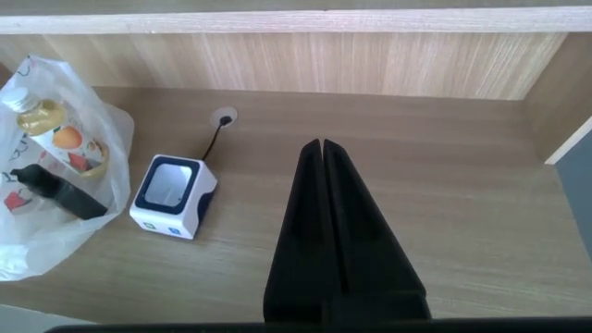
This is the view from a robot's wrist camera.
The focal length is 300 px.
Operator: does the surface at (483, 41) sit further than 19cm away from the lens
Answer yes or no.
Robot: Yes
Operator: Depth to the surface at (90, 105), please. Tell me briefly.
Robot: Close to 55cm.
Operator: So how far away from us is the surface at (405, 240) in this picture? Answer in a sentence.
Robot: It's roughly 42cm from the lens.
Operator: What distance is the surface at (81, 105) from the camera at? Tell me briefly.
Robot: Approximately 53cm.
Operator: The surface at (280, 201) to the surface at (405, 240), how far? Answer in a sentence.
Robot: They're about 19cm apart.
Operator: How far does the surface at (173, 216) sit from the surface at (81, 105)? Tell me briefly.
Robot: Roughly 30cm in a straight line.
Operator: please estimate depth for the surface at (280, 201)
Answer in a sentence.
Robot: That's 47cm.
